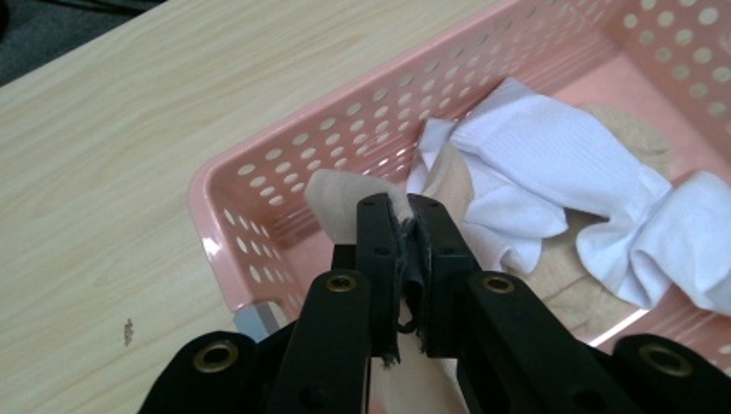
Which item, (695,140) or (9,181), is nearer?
(695,140)

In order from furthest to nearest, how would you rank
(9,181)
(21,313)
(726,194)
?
(9,181)
(21,313)
(726,194)

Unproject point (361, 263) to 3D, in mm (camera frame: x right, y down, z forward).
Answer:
(-1, 12, 82)

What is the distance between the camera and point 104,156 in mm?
266

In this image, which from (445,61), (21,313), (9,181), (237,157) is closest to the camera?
(237,157)

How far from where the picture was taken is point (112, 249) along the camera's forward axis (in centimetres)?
24.9

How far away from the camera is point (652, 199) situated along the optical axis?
215mm

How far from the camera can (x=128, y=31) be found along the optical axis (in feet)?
0.954

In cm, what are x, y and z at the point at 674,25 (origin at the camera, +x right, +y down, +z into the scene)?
(18.3, -10.8, 22.0)

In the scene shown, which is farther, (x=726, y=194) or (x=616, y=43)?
(x=616, y=43)

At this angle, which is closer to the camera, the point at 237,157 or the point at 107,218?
the point at 237,157

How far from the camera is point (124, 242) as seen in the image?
250 mm

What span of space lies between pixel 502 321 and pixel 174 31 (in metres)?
0.322

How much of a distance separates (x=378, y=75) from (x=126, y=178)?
0.653ft

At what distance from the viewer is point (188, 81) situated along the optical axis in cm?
27.7

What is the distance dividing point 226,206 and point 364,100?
8.3 cm

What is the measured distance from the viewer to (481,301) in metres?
0.069

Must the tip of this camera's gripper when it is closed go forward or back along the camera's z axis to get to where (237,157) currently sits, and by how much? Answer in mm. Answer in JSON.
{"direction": "forward", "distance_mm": 56}

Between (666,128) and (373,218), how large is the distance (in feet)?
0.808

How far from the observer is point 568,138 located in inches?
8.73

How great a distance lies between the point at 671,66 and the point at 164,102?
0.342 m

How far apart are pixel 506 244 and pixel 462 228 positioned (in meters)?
0.026

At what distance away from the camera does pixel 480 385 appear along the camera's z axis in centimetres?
7.1

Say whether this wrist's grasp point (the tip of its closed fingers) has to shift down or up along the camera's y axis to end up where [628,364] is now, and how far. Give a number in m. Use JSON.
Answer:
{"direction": "down", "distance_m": 0.016}

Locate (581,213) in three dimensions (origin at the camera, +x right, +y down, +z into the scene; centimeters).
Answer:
(12.0, 0.3, 20.6)

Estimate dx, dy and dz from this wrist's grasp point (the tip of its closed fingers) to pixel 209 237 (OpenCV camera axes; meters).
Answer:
(-0.076, 0.005, 0.045)

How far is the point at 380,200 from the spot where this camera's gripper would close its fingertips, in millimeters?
13
